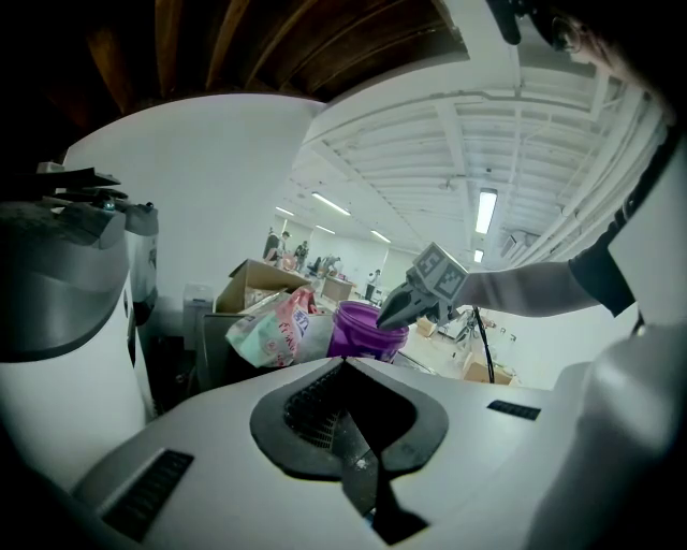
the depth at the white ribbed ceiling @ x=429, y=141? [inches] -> 50.9
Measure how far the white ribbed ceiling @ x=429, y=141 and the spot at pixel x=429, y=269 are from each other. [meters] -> 1.928
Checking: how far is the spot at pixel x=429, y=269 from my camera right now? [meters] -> 0.263
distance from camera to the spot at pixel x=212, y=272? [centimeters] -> 105.2
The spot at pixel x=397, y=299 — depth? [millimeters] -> 338
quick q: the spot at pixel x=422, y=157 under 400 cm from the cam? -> yes
